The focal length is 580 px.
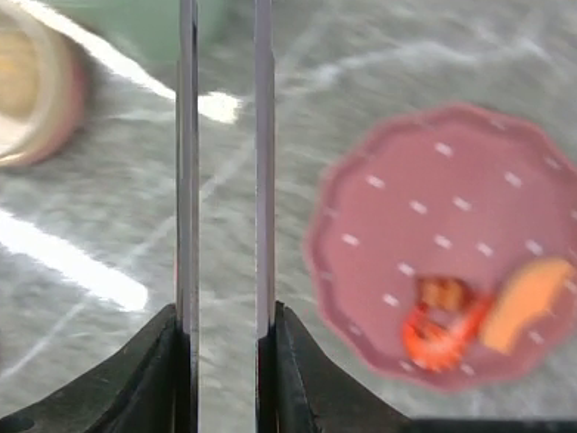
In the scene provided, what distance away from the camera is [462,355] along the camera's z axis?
411mm

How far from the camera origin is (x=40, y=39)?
1.247 feet

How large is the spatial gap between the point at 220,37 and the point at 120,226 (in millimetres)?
159

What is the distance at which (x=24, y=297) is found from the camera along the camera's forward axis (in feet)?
1.448

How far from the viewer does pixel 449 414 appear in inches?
16.96

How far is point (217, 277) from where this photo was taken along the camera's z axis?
17.08 inches

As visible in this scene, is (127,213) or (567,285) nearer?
(567,285)

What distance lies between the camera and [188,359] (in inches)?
5.12

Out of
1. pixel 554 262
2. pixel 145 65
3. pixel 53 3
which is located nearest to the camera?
pixel 53 3

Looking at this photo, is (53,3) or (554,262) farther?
(554,262)

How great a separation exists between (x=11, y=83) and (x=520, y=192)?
35.7 centimetres

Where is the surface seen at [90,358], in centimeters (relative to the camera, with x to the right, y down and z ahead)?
(-15.5, 11.1, 44.1)

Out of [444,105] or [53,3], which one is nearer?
[53,3]

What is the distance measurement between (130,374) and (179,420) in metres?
0.030

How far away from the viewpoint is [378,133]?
1.341ft

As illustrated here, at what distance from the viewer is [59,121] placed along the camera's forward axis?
1.312ft

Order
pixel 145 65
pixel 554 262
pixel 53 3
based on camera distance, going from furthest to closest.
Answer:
pixel 145 65, pixel 554 262, pixel 53 3

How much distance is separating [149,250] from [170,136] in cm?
8.7

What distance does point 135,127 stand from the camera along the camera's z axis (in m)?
0.432

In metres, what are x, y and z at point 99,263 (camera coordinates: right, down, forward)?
(-0.146, 0.036, 0.437)

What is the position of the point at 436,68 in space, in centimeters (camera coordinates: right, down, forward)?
(10.3, -10.3, 42.1)

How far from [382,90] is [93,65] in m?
0.214

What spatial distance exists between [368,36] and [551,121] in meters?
0.141
